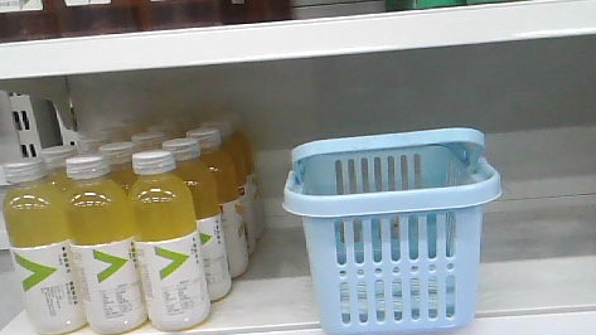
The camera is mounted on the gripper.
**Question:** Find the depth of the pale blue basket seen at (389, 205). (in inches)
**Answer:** It's 21.2in away.

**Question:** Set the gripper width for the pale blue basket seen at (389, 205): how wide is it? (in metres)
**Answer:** I'd say 0.160m.

